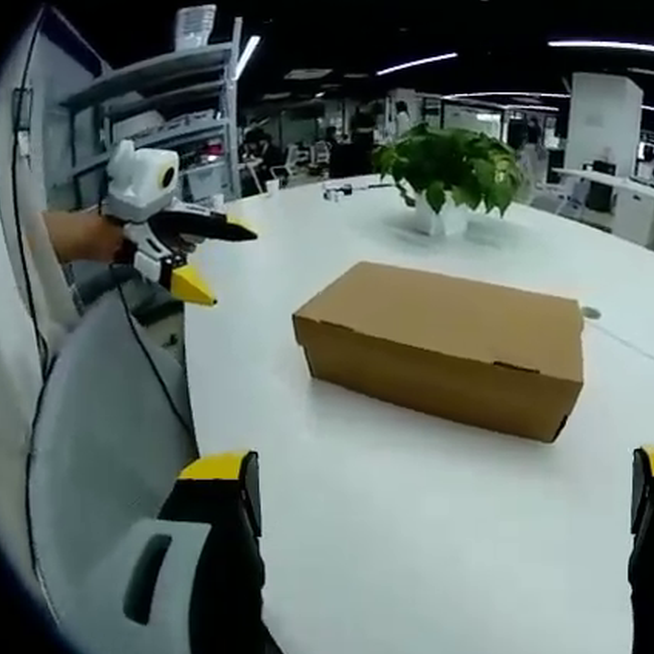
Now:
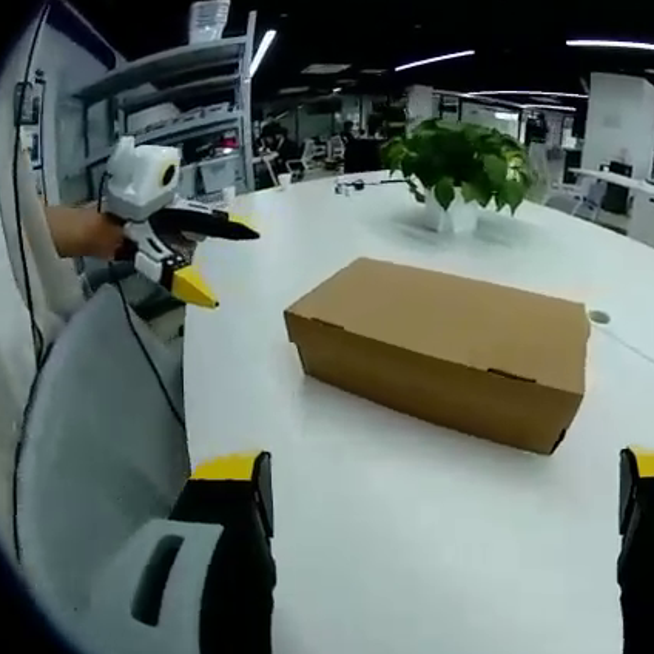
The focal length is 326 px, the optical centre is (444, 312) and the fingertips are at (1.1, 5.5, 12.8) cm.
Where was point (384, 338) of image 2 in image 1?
[392, 337]
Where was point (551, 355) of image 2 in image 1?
[549, 348]
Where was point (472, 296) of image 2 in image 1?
[472, 296]
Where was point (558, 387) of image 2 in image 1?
[559, 376]
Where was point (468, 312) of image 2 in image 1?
[469, 310]
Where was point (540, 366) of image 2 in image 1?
[540, 358]
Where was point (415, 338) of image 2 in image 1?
[421, 336]
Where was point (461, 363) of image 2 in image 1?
[467, 357]
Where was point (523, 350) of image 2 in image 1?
[523, 344]
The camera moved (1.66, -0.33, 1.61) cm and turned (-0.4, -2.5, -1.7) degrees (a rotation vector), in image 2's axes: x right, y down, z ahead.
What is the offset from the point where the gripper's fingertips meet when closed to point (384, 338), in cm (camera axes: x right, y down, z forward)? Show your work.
Match in image 1: (392, 337)
Lens distortion: small
Without the rotation = (392, 337) rotated by (0.4, 2.5, 1.7) degrees = (406, 333)
Disparity in x = 406 - 384 = 22 px
Pixels from centre = 406 - 444 = -38 px
Depth = (focal length * move right - pixels from centre * move ahead) / disparity = (326 * 1.66 - (-38) * 1.61) / 22 = (541.16 - (-61.18)) / 22 = 602.34 / 22 = 27.4 cm
Right of the camera = (x - centre x) * depth / focal length = (384 - 444) * 27.4 / 326 = -5.0 cm
Down from the camera = (y - centre y) * depth / focal length = (338 - 312) * 27.4 / 326 = 2.2 cm
From the fingertips = (right, down, depth) - fingertips = (-5.0, 2.2, 27.4) - (1.1, 5.5, 12.8) = (-6.1, -3.3, 14.6) cm
Between the fingers? no
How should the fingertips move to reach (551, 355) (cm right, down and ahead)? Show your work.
Match in image 1: (549, 348)
Lens distortion: small
Without the rotation = (549, 348) rotated by (0.4, 2.5, 1.7) degrees = (564, 350)
Disparity in x = 564 - 551 = 13 px
Pixels from centre = 564 - 444 = 120 px
Depth = (focal length * move right - pixels from centre * move ahead) / disparity = (326 * 1.66 - 120 * 1.61) / 13 = (541.16 - 193.2) / 13 = 347.96 / 13 = 26.8 cm
Right of the camera ~ 9.2 cm
Down from the camera ~ 3.7 cm
From the fingertips = (right, down, depth) - fingertips = (9.2, 3.7, 26.8) - (1.1, 5.5, 12.8) = (8.1, -1.8, 14.0) cm
Between the fingers? no
